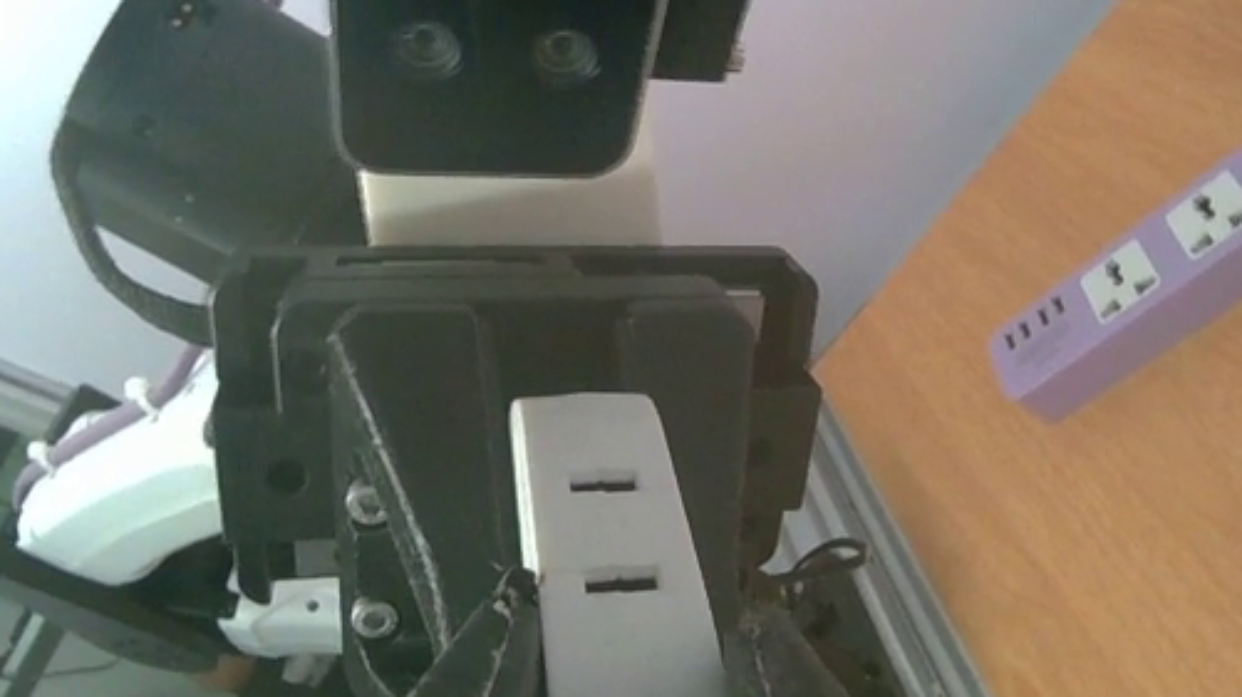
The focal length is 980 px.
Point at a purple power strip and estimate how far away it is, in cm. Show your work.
Location: (1225, 236)
Endpoints: (1121, 239), (1187, 335)
Size in pixels = √((1187 − 1121)² + (335 − 239)²) = 116 px
Actual size ≈ 5.4 cm
Depth = focal length × actual size / size in pixels = 980 × 5.4 / 116 = 45.6 cm
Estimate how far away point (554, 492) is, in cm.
10.3
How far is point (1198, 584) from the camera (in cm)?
40.1
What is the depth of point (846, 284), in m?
0.748
